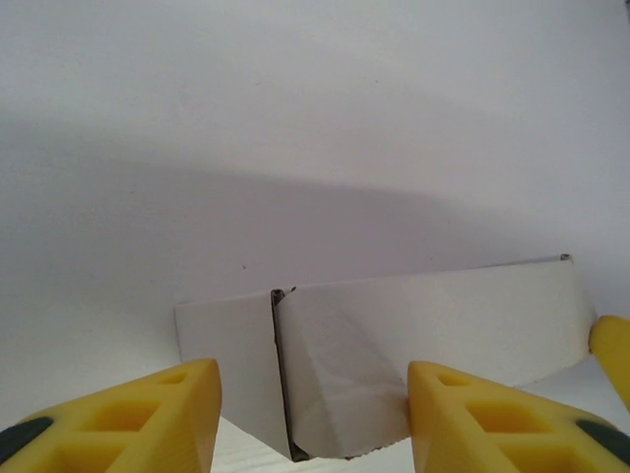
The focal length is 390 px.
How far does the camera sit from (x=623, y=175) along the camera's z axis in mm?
491

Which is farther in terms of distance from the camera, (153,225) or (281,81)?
(281,81)

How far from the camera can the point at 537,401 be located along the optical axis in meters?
0.07

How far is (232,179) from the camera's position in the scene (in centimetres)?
19.5

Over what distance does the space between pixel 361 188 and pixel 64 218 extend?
159 mm

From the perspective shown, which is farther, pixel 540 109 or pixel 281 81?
pixel 540 109

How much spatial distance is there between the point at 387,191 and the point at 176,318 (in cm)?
15.4

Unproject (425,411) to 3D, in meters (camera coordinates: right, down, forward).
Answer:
(0.023, 0.036, 0.078)

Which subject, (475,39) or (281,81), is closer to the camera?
(281,81)

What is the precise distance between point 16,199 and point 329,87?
0.17 metres

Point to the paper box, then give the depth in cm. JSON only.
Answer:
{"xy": [394, 345], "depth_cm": 10.1}

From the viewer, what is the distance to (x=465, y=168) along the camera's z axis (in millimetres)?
306

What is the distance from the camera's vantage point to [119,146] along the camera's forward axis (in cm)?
16.8

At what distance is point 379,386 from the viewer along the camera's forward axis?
92 mm

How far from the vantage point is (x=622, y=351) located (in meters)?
0.14

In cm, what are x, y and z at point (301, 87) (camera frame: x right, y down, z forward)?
(-0.6, -8.8, 22.8)

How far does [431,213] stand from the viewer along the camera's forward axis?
0.903ft

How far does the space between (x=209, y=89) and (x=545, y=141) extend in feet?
1.15
